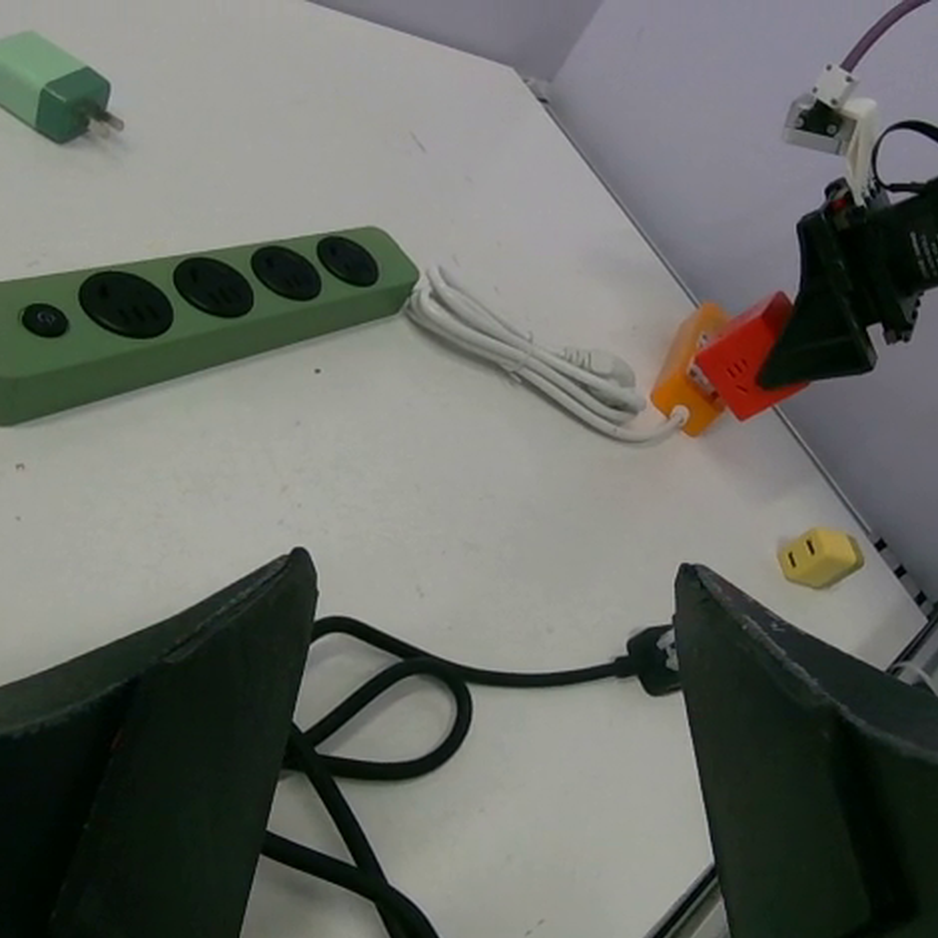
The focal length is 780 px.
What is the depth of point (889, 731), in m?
0.072
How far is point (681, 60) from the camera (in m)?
0.801
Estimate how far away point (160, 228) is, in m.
0.407
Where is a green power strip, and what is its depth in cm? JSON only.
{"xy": [50, 344], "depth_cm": 29.9}
